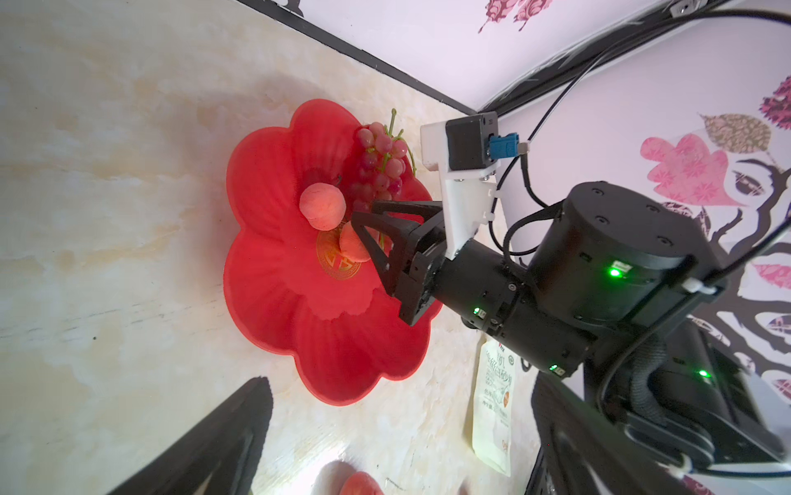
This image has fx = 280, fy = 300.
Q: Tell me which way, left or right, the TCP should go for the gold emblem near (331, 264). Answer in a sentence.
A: Compared with the jaws, the gold emblem near (331, 264) is off to the left.
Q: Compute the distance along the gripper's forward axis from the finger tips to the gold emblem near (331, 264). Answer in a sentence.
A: To be level with the gold emblem near (331, 264), the gripper must still advance 18.1 centimetres.
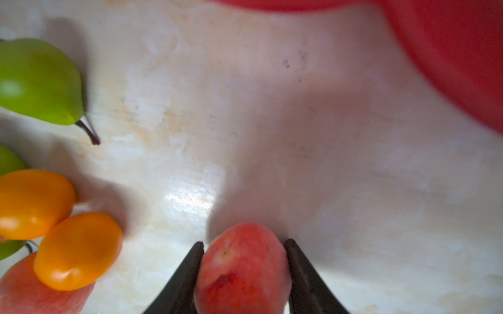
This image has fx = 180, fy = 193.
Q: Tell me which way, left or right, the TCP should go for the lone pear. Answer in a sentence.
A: Compared with the jaws, the lone pear is off to the left.
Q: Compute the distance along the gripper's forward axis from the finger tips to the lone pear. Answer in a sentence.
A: To be level with the lone pear, the gripper must still advance 1.3 centimetres.
